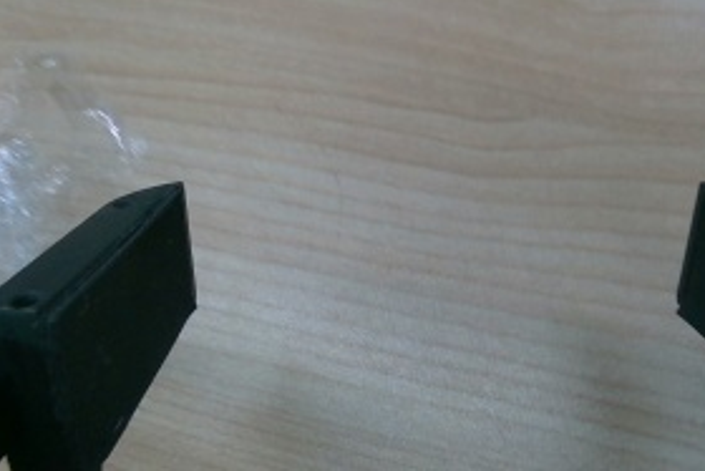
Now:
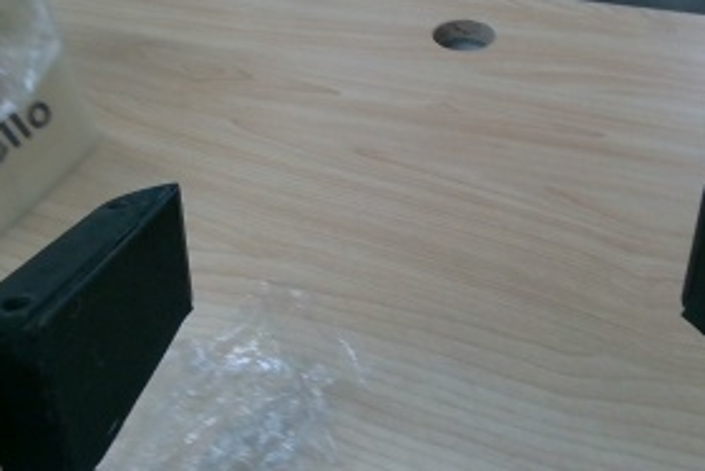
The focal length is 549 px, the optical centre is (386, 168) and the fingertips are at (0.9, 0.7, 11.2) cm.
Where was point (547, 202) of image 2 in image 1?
out of view
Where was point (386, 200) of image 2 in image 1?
out of view
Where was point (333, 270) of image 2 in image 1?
[145, 45]
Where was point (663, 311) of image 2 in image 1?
[629, 53]
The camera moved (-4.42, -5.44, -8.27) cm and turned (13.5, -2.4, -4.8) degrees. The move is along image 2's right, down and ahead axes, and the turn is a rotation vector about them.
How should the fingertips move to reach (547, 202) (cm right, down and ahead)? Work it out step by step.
In image 1: out of view, so can't triangulate
Depth ≈ 29.9 cm
Right of the camera = (x - centre x) · depth / focal length = (547 - 386) · 29.9 / 549 = 8.8 cm
Down from the camera = (y - centre y) · depth / focal length = (202 - 168) · 29.9 / 549 = 1.9 cm
Offset = (right, down, depth) - fingertips = (8.8, 1.9, 29.9) - (0.9, 0.7, 11.2) = (7.9, 1.2, 18.7) cm
Between the fingers? no
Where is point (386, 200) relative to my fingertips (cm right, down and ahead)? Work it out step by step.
In image 1: out of view, so can't triangulate
Depth ≈ 30.8 cm
Right of the camera = (x - centre x) · depth / focal length = (386 - 386) · 30.8 / 549 = 0.0 cm
Down from the camera = (y - centre y) · depth / focal length = (200 - 168) · 30.8 / 549 = 1.8 cm
Offset = (right, down, depth) - fingertips = (0.0, 1.8, 30.8) - (0.9, 0.7, 11.2) = (-0.9, 1.1, 19.6) cm
Between the fingers? no
